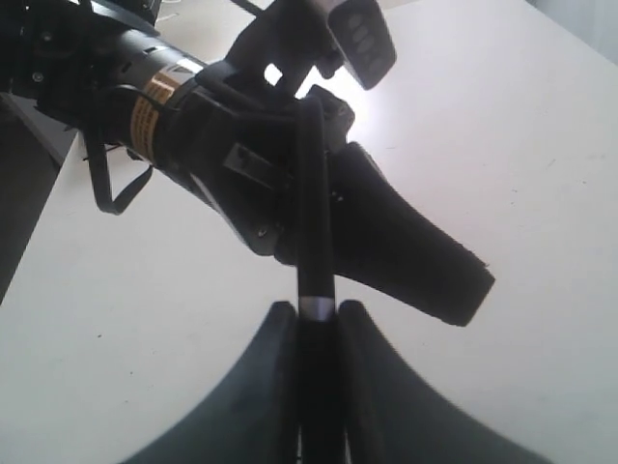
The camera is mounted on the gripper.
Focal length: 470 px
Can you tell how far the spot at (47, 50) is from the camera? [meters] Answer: From the viewpoint of this photo, the spot at (47, 50) is 0.239 m away.
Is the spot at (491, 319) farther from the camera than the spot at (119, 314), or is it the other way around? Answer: For the spot at (491, 319) versus the spot at (119, 314), the deeper object is the spot at (119, 314).
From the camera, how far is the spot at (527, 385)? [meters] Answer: In this image, the depth of the spot at (527, 385) is roughly 0.332 m.
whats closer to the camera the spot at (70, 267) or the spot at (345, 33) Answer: Between the spot at (70, 267) and the spot at (345, 33), the one closer to the camera is the spot at (345, 33).
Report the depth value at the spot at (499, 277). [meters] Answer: The spot at (499, 277) sits 0.401 m from the camera.
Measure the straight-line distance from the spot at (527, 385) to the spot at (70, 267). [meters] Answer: As the crow flies, the spot at (527, 385) to the spot at (70, 267) is 0.481 m.
